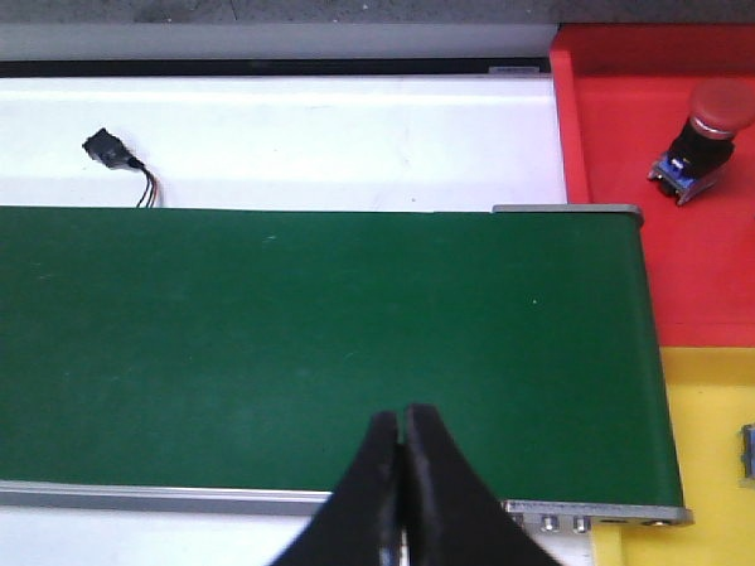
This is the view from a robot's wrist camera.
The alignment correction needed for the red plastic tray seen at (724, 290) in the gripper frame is 19.0 cm right and 5.9 cm down.
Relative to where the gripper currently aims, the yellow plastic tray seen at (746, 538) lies 16.8 cm right and 15.1 cm down.
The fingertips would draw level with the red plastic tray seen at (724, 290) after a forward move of 24.3 cm.
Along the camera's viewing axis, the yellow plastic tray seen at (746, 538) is 30.6 cm out.
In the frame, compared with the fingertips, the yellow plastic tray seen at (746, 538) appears lower.
